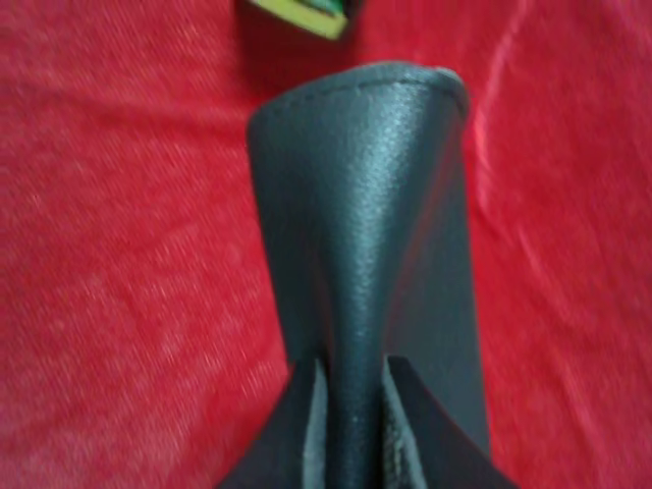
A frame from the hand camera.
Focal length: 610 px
how far away is the point at <548, 117> from the camera in this shot
In cm, please. Just the number.
Answer:
36.5
Where in the image do you see the case, and how far from the camera (in cm)?
Answer:
<358, 205>, 11.0cm
closest to cam between the point at <192, 471> and the point at <566, 351>?
Answer:
point at <192, 471>
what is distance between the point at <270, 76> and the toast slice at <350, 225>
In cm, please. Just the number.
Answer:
Toast slice not visible.
